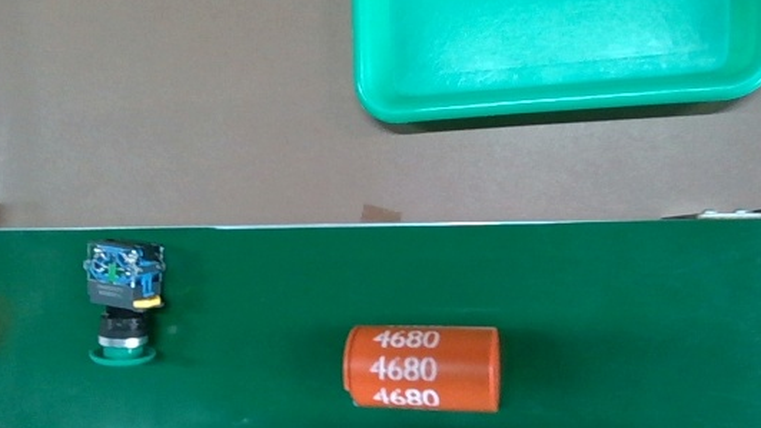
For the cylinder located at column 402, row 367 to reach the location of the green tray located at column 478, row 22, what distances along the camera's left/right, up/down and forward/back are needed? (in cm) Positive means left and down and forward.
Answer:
[-5.1, -21.3, 10.3]
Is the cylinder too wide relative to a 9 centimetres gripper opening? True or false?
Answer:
false
